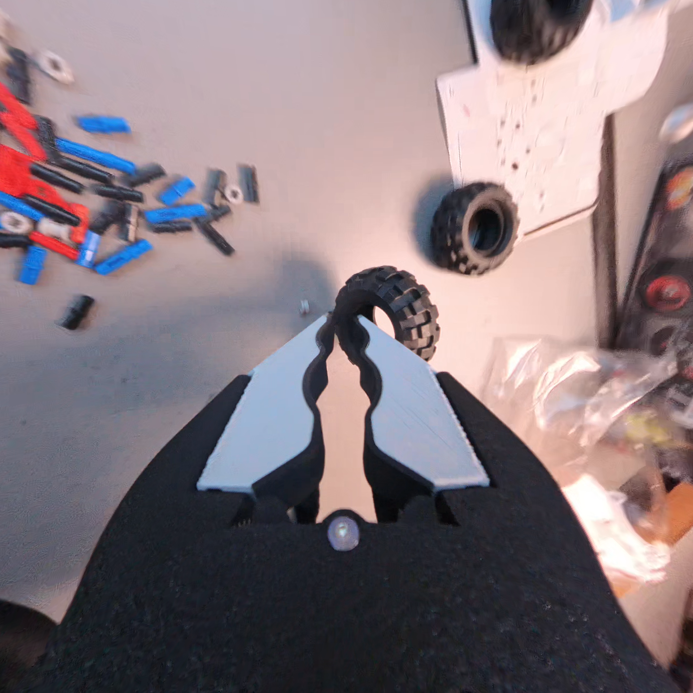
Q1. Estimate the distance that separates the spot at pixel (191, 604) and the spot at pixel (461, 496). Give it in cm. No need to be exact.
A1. 5 cm.

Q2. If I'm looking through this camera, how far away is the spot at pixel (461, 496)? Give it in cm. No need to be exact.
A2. 6 cm.

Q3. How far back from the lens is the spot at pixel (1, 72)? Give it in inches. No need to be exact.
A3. 4 in.

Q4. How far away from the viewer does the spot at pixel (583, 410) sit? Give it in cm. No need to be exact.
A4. 23 cm.

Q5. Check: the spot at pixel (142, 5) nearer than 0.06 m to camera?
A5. Nope.

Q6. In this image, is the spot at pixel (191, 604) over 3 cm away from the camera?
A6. Yep.

